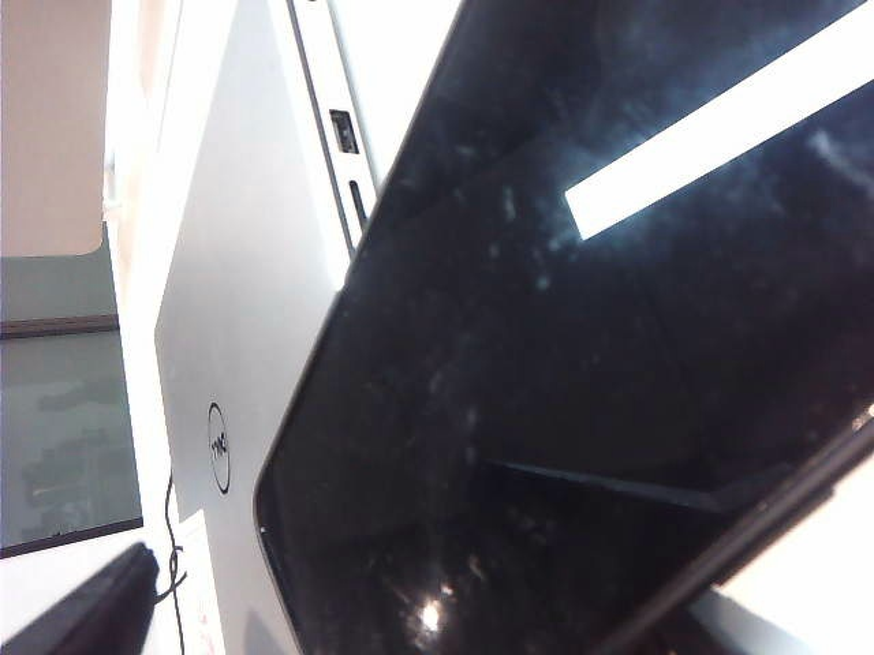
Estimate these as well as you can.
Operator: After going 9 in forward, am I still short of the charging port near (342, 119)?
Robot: no
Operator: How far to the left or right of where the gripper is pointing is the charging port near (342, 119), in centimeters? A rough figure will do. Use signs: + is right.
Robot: -2
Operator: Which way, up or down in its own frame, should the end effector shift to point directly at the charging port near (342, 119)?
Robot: up
